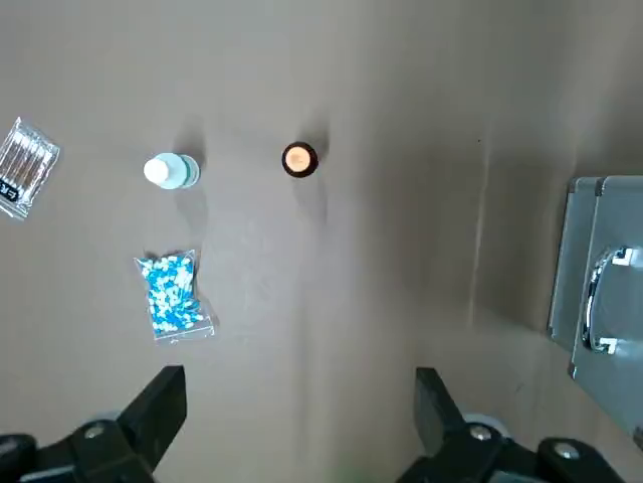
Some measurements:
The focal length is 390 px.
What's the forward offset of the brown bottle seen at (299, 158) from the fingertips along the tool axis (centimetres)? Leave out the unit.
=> 32.0
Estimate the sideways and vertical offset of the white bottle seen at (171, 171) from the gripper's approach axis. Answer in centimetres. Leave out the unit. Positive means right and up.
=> [-18.1, 10.1]
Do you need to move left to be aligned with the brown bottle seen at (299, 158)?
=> Yes
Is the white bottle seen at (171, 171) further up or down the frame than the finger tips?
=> Up
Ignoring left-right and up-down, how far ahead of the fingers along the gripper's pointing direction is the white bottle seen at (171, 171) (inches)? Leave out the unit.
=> 12.9
